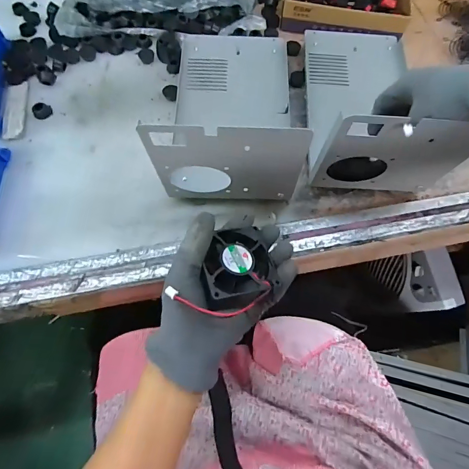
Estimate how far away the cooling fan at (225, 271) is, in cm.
34.6
